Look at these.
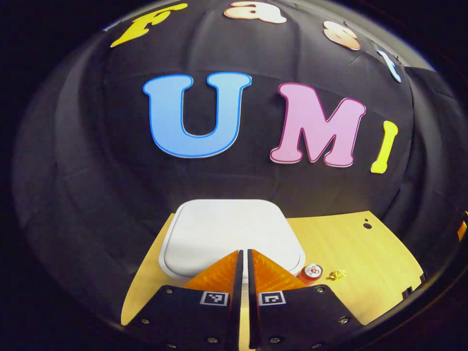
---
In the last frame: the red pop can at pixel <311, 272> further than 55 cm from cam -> no
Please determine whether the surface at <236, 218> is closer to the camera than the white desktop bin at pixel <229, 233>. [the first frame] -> no
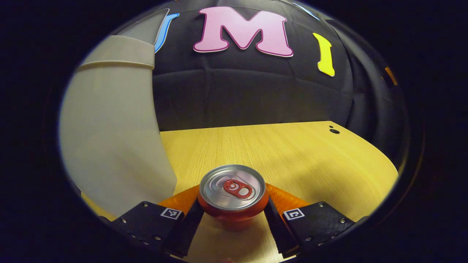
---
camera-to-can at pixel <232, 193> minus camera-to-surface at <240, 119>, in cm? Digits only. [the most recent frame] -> -37.5
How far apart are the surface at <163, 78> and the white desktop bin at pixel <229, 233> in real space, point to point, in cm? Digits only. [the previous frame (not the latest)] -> 50.7
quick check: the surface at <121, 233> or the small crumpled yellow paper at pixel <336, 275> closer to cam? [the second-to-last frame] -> small crumpled yellow paper at pixel <336, 275>
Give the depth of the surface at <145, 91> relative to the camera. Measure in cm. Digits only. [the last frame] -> 11.7
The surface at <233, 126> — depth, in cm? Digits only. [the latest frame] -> 48.1
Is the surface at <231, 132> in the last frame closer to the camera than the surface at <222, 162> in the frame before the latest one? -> yes
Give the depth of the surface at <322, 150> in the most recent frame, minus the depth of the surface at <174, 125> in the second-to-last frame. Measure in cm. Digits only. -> -14.7
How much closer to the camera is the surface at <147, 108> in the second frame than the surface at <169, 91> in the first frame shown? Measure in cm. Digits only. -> 24.9
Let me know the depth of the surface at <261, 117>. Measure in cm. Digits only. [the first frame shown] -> 44.7
